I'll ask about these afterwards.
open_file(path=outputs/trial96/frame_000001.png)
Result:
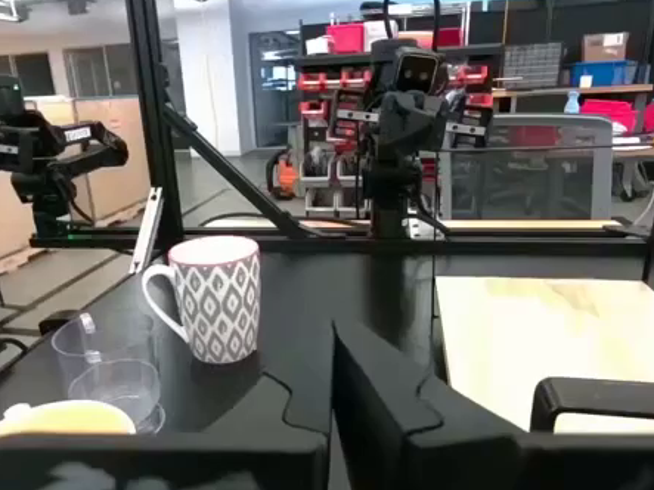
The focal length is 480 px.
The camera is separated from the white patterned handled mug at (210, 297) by 1.4 ft.
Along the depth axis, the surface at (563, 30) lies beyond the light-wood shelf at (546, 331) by 11.4 ft.
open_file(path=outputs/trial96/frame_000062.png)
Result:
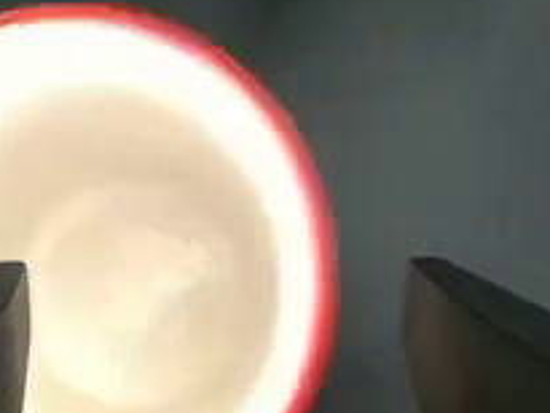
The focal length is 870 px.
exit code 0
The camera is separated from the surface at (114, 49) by 0.5 ft.
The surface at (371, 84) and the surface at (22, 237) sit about 0.4 ft from each other.
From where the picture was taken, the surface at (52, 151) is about 0.5 ft away.
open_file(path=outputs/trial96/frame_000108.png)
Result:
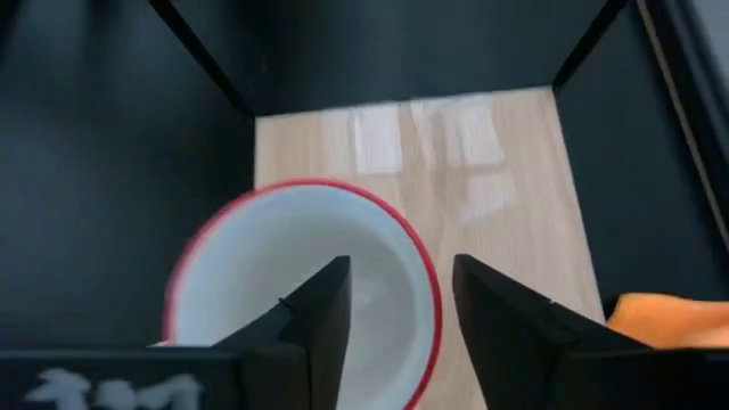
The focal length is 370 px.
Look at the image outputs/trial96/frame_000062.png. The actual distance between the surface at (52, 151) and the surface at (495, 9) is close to 0.5 ft.
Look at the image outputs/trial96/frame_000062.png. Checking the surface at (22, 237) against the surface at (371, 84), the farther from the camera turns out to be the surface at (371, 84).
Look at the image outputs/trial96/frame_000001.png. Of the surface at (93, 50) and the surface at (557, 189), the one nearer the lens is the surface at (557, 189).
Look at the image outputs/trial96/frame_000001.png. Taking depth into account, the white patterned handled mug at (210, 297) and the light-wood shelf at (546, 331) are 0.9 ft apart.
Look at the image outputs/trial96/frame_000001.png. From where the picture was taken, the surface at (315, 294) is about 2.0 ft away.
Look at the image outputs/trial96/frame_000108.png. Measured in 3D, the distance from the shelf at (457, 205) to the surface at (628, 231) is 0.4 ft.
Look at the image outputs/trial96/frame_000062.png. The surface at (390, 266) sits 0.8 ft from the camera.
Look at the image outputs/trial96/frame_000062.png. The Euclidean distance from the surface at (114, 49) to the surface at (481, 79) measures 0.4 ft.
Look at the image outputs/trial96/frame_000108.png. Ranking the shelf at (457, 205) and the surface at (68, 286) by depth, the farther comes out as the surface at (68, 286).
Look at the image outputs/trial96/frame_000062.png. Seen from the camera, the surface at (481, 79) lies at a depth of 0.8 ft.
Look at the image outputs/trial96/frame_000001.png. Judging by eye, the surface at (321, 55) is 7.2 ft from the camera.
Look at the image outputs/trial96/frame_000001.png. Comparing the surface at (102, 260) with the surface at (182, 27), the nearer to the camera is the surface at (102, 260).
